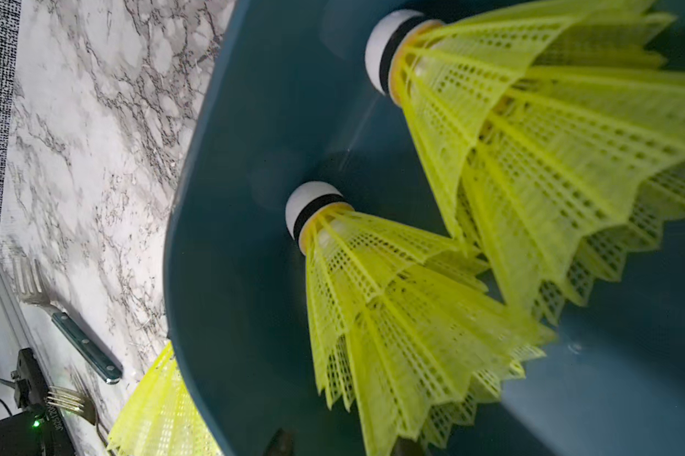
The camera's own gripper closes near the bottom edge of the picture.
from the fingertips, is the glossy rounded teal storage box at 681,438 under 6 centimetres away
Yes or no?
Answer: No.
